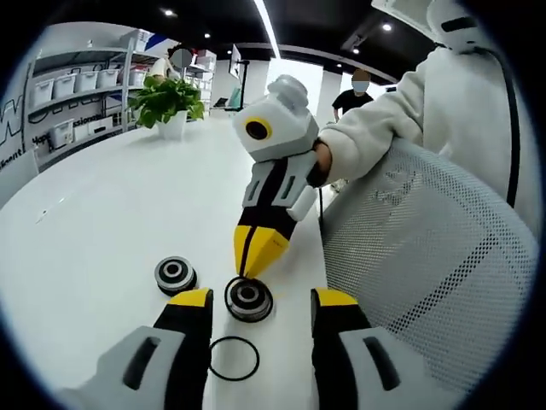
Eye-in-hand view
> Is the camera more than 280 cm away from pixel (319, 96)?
Yes
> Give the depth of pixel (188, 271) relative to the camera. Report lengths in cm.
It's about 16.4 cm away.
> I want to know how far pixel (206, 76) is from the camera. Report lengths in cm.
347.7 cm, roughly.
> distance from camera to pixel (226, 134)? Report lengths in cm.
Somewhere near 87.6 cm.
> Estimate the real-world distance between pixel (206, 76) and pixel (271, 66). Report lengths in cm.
Around 212.4 cm, point to point.
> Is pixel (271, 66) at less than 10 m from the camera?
Yes
